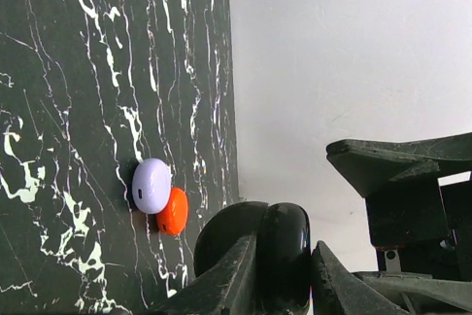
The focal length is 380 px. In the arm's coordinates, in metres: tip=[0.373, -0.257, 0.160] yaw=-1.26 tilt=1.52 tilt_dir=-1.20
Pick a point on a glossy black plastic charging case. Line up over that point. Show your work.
Glossy black plastic charging case: at (284, 221)
Where the gripper would land: left of the image
Gap right in the image ≈ 0.002 m
Gap up in the image ≈ 0.012 m
Image right, in the arm's axes = (cos(yaw), sin(yaw)) = (cos(-1.26), sin(-1.26)) = (0.306, -0.952)
Image up, in the arm's axes = (-sin(yaw), cos(yaw)) = (0.952, 0.306)
Move = gap right × image right + gap up × image up = 0.002 × (0.306, -0.952) + 0.012 × (0.952, 0.306) = (0.012, 0.002) m
Target = tip + move = (0.373, -0.257) + (0.012, 0.002) = (0.385, -0.255) m
Distance to move = √(0.012² + 0.002²) = 0.012 m
Lined up before the move (within 0.02 m)? 0.012 < 0.02, so yes
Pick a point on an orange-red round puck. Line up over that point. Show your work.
Orange-red round puck: at (173, 210)
Where the gripper would land: left of the image
Gap right in the image ≈ 0.155 m
Gap up in the image ≈ -0.162 m
Image right, in the arm's axes = (cos(yaw), sin(yaw)) = (cos(-1.26), sin(-1.26)) = (0.306, -0.952)
Image up, in the arm's axes = (-sin(yaw), cos(yaw)) = (0.952, 0.306)
Move = gap right × image right + gap up × image up = 0.155 × (0.306, -0.952) + (-0.162) × (0.952, 0.306) = (-0.107, -0.197) m
Target = tip + move = (0.373, -0.257) + (-0.107, -0.197) = (0.266, -0.454) m
Distance to move = √((-0.107)² + (-0.197)²) = 0.224 m
Lined up before the move (within 0.02 m)? 0.224 ≥ 0.02, so no
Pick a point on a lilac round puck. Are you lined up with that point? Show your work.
Lilac round puck: at (151, 184)
Where the gripper would land: left of the image
Gap right in the image ≈ 0.135 m
Gap up in the image ≈ -0.106 m
Image right, in the arm's axes = (cos(yaw), sin(yaw)) = (cos(-1.26), sin(-1.26)) = (0.306, -0.952)
Image up, in the arm's axes = (-sin(yaw), cos(yaw)) = (0.952, 0.306)
Move = gap right × image right + gap up × image up = 0.135 × (0.306, -0.952) + (-0.106) × (0.952, 0.306) = (-0.060, -0.161) m
Target = tip + move = (0.373, -0.257) + (-0.060, -0.161) = (0.313, -0.418) m
Distance to move = √((-0.060)² + (-0.161)²) = 0.172 m
Lined up (within 0.02 m)? 0.172 ≥ 0.02, so no
